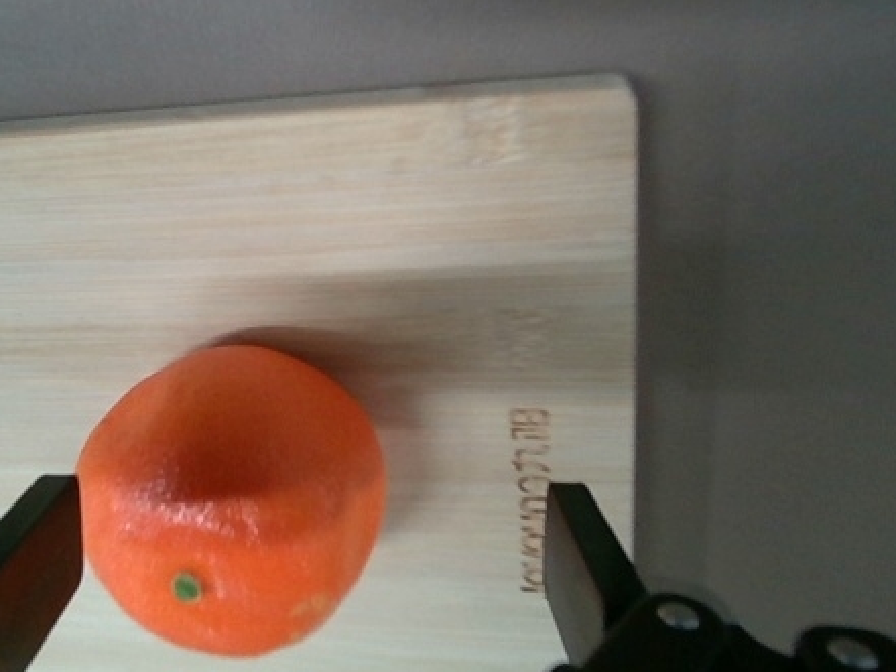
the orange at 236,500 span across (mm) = 72
